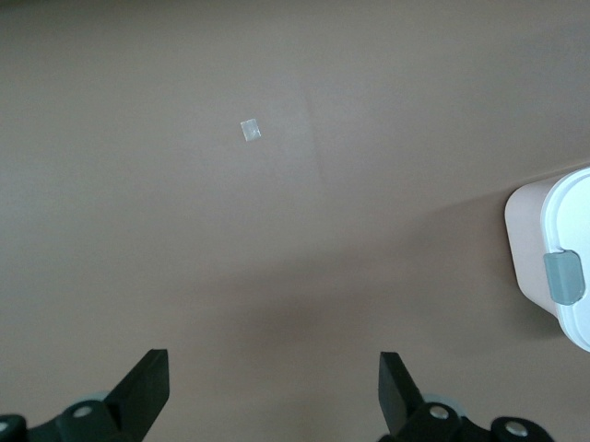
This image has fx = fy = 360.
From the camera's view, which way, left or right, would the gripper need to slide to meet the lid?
right
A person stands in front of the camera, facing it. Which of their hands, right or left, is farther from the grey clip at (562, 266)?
right
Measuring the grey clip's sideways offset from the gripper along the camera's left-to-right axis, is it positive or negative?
positive
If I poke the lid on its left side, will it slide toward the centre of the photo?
no
